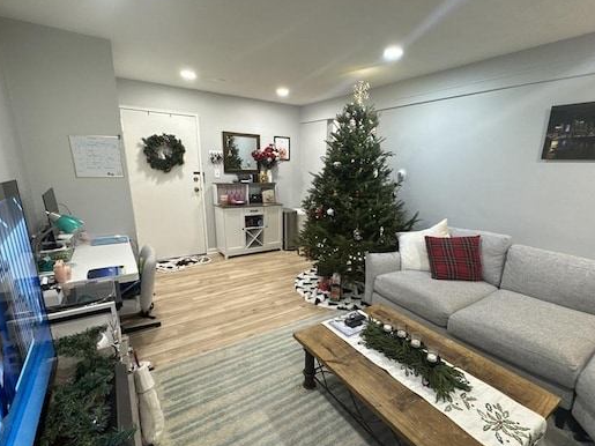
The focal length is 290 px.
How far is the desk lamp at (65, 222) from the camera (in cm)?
223.6
